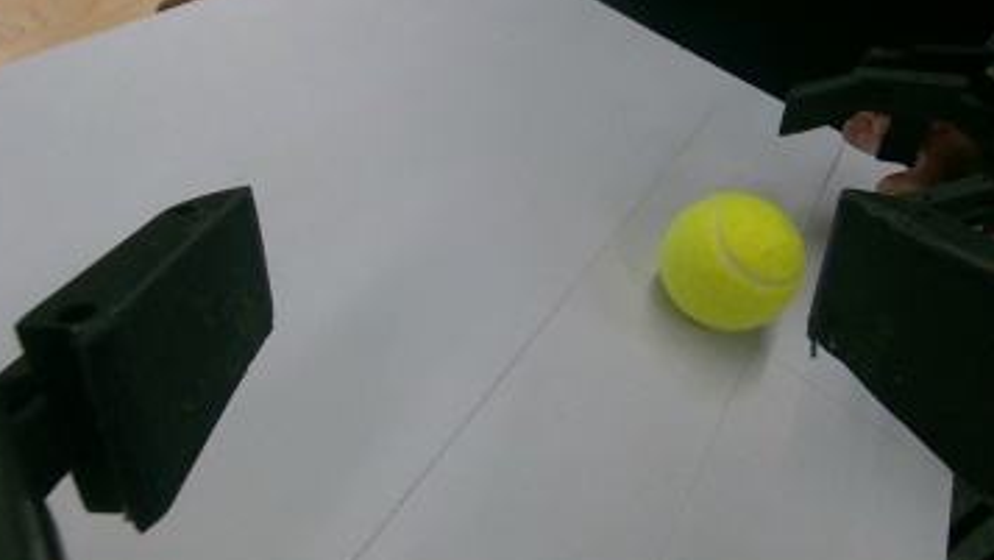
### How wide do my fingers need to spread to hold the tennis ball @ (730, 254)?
~6.3 centimetres

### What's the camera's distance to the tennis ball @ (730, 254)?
~26.8 centimetres

